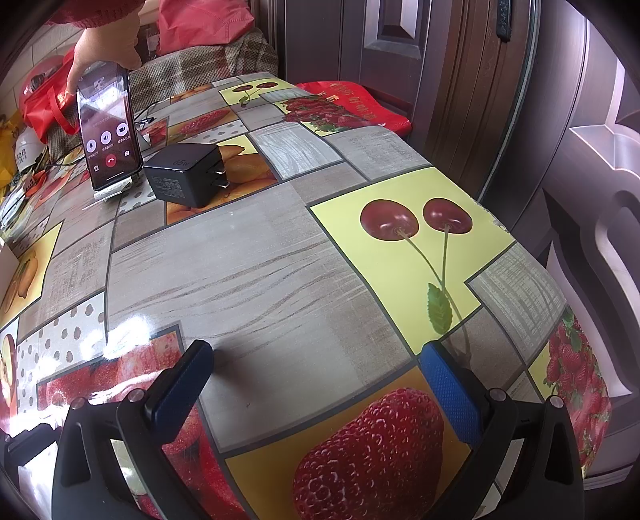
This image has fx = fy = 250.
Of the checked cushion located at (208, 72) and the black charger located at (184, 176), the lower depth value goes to the black charger.
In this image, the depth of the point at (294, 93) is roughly 320 mm.
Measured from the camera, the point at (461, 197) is 170 mm away.
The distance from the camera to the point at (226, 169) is 201 mm.
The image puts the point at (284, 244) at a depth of 149 mm.
